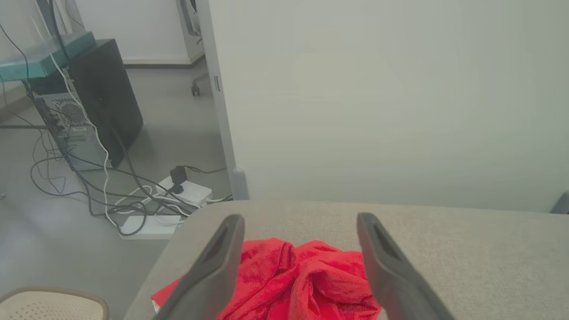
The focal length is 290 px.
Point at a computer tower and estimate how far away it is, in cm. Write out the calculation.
Position in the image: (93, 72)
Opposite edges: (69, 62), (123, 156)
Apparent size = sqrt((123 - 69)^2 + (156 - 62)^2) = 108 px
Actual size: about 47.2 cm
Distance = focal length * actual size / apparent size = 290 * 47.2 / 108 = 126.7 cm
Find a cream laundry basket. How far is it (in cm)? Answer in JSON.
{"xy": [42, 312], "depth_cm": 67.0}
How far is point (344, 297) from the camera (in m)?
0.282
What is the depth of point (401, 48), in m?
0.606
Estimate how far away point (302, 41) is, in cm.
61.9
